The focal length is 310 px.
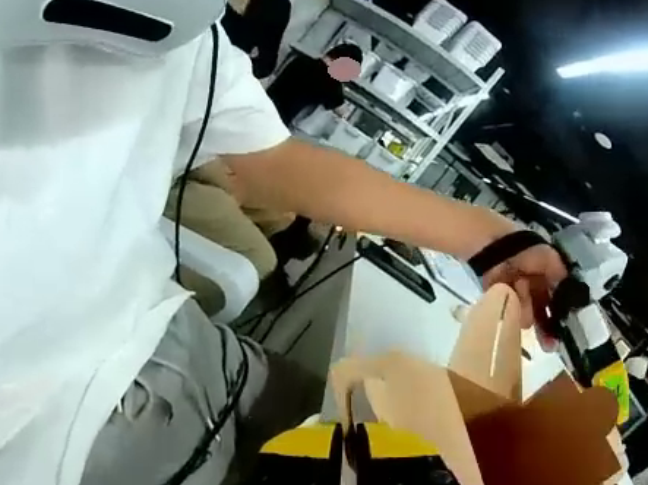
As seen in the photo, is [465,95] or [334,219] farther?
[465,95]

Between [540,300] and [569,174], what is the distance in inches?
183.54

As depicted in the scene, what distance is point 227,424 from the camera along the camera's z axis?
0.231m

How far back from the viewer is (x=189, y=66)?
0.227 m

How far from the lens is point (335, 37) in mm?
2741

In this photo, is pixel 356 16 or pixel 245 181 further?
pixel 356 16

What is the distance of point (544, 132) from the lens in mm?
3106

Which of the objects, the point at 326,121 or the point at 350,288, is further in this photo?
the point at 326,121

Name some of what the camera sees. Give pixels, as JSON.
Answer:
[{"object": "opened box", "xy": [518, 452]}]

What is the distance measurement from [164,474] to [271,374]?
187mm

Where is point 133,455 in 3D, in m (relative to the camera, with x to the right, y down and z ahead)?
(-0.127, 0.129, 0.133)

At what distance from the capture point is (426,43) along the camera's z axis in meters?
1.787

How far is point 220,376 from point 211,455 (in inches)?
3.42

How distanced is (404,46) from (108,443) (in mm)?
2774

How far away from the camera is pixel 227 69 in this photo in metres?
0.260

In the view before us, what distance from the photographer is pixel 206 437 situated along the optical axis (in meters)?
0.198

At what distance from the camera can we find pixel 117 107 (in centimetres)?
16.0

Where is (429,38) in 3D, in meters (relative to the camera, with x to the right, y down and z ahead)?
(0.726, -1.546, 1.821)
